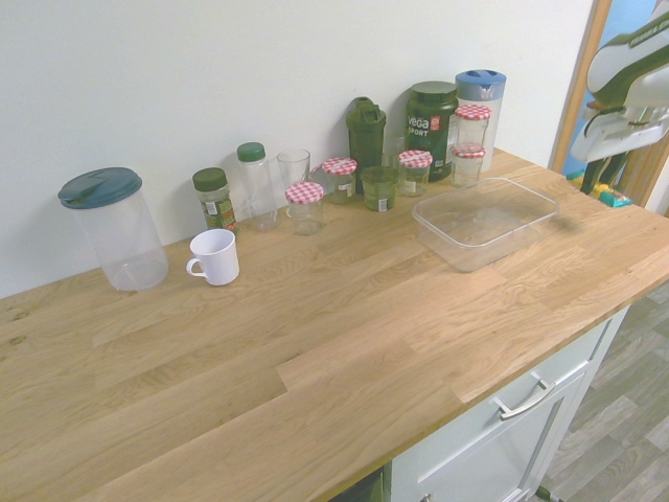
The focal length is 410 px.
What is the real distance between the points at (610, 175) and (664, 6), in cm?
30.7
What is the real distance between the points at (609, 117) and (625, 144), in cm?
8.0
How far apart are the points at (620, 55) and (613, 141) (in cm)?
21.3
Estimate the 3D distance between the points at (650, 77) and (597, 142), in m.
0.161
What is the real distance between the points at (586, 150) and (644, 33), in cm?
23.3
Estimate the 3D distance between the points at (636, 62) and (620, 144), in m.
0.255
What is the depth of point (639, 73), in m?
0.542
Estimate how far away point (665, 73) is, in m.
0.569
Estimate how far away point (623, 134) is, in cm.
73.9
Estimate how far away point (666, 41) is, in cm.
49.1
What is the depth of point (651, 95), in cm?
58.8
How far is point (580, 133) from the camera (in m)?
0.737
